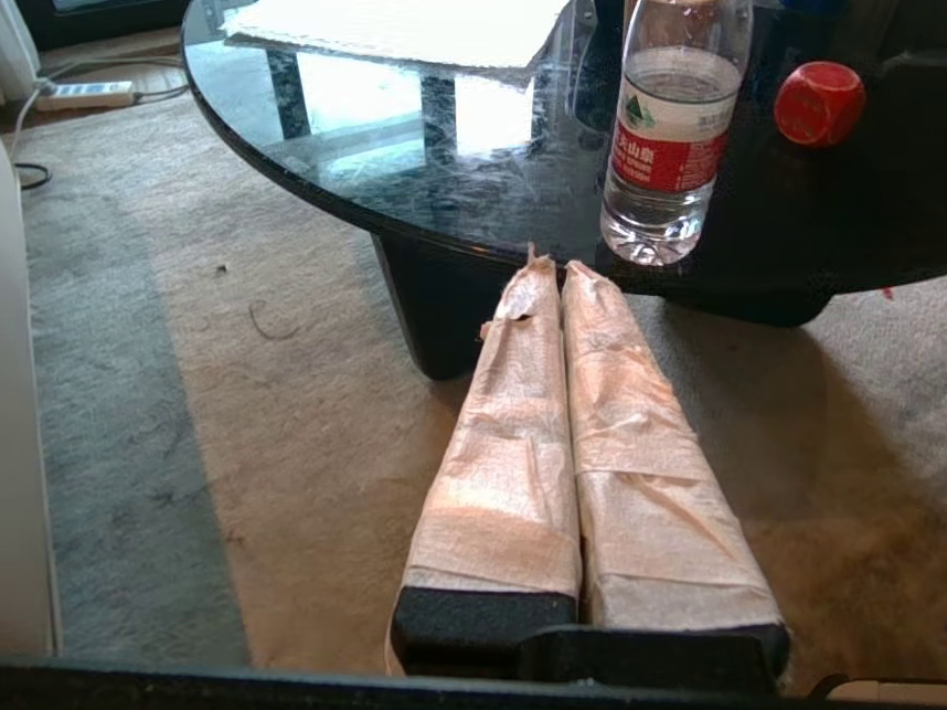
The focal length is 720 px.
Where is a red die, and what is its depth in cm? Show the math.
Location: (820, 101)
Opposite edges: (802, 145), (835, 63)
Apparent size = sqrt((835 - 802)^2 + (145 - 63)^2) = 88 px
Physical size: about 6.6 cm
Depth = focal length * physical size / apparent size = 720 * 6.6 / 88 = 54.0 cm
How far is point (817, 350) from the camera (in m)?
1.01
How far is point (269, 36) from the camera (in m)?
0.69
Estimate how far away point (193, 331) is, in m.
1.03
